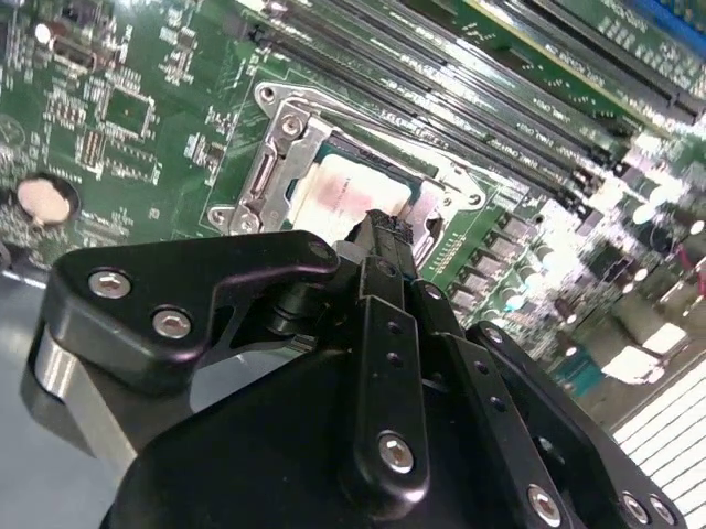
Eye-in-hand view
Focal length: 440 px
Of the pair the surface at <493, 114> and the surface at <43, 260>, the one farther out is the surface at <43, 260>.
The distance between the lens and the surface at <661, 287> is 7.9 inches.
The z-distance from the camera to the surface at <132, 273> is 2.9 inches.
The distance of the surface at <43, 260> from the surface at <132, 273> is about 6.4 inches.
